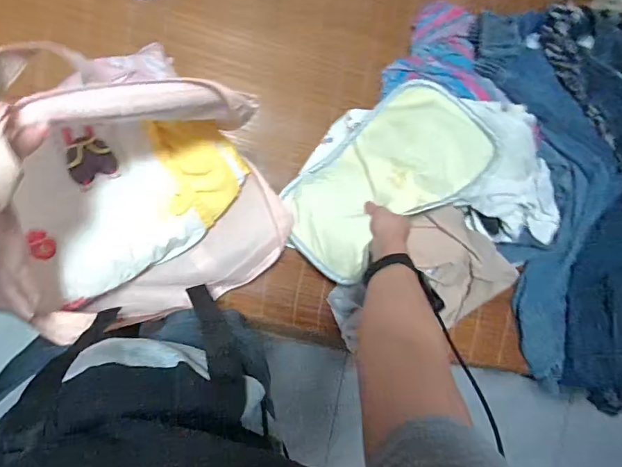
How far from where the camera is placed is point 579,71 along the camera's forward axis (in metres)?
0.753

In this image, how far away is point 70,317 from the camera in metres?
0.529

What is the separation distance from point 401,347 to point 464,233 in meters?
0.423

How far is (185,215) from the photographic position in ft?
2.053

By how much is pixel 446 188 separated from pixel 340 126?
22.1 centimetres

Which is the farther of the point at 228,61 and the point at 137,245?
the point at 228,61

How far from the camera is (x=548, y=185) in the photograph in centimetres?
76.5

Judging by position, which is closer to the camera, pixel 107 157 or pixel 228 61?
pixel 107 157

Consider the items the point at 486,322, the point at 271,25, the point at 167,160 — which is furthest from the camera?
the point at 486,322

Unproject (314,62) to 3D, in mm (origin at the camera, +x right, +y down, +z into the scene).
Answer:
(5, -319, 795)

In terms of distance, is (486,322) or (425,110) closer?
(425,110)

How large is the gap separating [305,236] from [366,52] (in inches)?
14.35

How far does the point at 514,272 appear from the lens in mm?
842

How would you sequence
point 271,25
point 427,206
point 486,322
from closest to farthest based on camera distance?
point 427,206
point 271,25
point 486,322

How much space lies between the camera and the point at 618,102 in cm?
77.8

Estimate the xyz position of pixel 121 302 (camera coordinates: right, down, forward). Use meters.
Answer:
(-0.323, 0.117, 0.682)

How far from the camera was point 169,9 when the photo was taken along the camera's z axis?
2.416 feet

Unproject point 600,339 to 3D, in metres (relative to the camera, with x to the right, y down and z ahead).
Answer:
(0.583, 0.216, 0.883)

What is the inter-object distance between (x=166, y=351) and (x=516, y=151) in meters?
0.627

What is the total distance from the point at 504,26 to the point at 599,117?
0.229 m

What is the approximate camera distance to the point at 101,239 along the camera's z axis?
23.00 inches

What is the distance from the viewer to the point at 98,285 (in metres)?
0.594

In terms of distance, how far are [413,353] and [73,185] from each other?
0.496 metres
